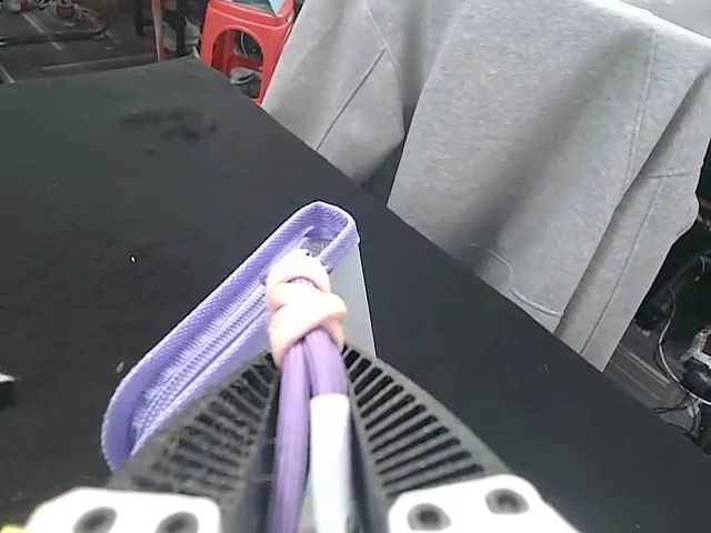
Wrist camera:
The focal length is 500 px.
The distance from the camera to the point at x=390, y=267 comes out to 48.3 centimeters.
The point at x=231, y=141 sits 57.6 centimeters from the camera.
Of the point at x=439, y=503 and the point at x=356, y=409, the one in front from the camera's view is the point at x=439, y=503.
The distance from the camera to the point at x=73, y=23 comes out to 213.1 centimeters.
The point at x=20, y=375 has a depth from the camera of 34.3 centimeters.
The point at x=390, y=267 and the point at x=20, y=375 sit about 30.6 centimeters from each other.
